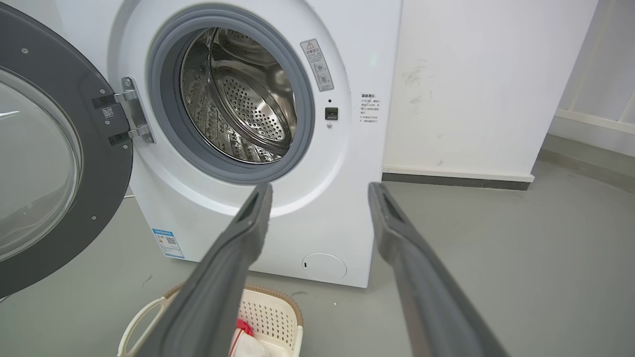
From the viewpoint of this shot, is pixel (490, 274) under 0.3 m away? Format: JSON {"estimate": false}
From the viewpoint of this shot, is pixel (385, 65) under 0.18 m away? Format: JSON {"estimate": false}
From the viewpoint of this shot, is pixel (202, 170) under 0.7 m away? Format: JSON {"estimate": true}
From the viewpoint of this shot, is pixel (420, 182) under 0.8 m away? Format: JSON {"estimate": false}
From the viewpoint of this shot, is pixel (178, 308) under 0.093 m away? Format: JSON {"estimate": true}
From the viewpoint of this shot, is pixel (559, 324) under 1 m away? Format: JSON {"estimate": true}
